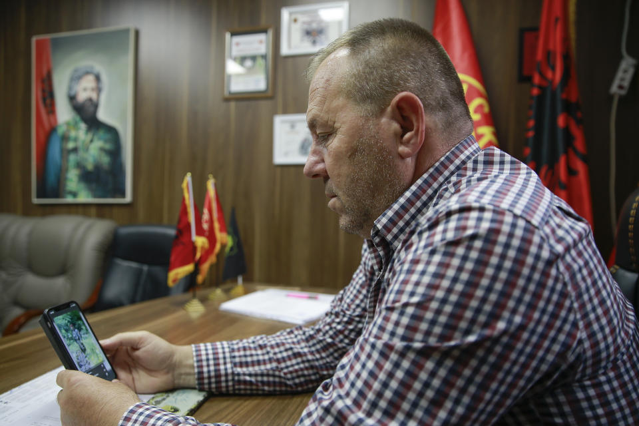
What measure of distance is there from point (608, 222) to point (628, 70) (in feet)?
2.31

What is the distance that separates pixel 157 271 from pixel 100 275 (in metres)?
0.41

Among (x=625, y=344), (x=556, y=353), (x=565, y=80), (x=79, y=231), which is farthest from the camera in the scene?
(x=79, y=231)

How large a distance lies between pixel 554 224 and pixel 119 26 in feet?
9.66

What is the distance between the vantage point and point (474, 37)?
6.93ft

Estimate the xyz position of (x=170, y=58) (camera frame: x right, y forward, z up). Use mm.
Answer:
(-952, 2592, 982)

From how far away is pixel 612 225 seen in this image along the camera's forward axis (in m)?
1.95

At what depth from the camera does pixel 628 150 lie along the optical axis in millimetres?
1919

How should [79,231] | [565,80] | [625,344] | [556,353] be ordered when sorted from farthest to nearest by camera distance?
[79,231] > [565,80] > [625,344] > [556,353]

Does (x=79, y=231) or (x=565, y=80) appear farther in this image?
(x=79, y=231)

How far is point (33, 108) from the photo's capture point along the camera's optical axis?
2838 millimetres

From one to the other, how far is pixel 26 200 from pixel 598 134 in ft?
11.7

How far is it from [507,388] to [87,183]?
2918 mm

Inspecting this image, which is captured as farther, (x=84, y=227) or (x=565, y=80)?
(x=84, y=227)

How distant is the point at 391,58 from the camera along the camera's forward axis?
68 cm

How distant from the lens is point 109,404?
61 centimetres

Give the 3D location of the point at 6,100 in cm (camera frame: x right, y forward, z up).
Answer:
(-225, 293, 81)

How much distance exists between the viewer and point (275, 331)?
1.21m

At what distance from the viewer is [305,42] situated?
2.34 m

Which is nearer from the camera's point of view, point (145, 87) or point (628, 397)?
point (628, 397)

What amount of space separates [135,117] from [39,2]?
1.13m

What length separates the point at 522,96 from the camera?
2.07 meters

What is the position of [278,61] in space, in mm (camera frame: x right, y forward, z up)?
(-243, 2410, 897)
